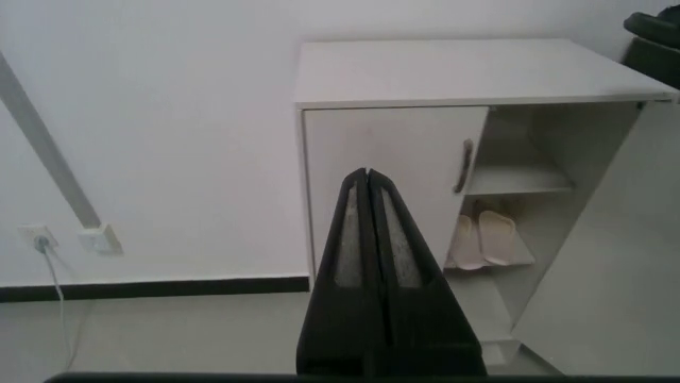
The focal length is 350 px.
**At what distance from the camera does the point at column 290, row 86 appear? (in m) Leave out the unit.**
0.656

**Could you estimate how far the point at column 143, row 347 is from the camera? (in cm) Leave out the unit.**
92.9

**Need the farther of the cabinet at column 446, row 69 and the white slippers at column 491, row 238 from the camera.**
white slippers

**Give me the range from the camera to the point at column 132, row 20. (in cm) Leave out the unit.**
57.9

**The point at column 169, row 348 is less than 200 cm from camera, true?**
yes

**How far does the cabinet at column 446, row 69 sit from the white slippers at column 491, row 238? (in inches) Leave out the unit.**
16.6

